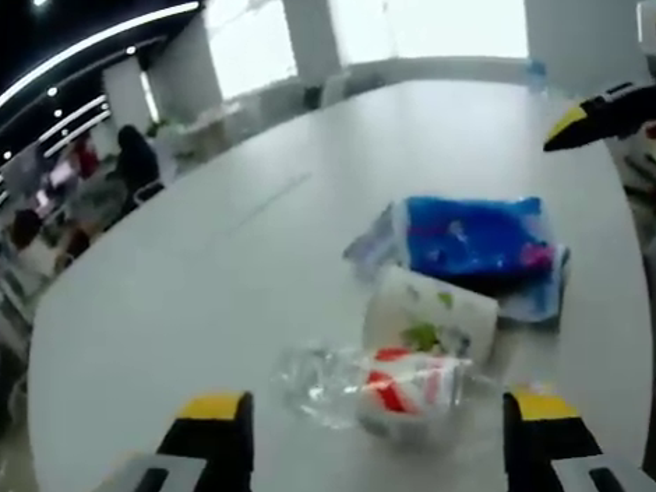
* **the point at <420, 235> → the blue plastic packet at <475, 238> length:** 5 cm
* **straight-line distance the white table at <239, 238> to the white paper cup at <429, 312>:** 34 cm
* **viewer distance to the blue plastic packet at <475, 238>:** 23 cm
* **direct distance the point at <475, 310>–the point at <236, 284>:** 27 cm
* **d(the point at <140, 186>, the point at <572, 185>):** 273 cm
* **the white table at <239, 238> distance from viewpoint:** 44 cm
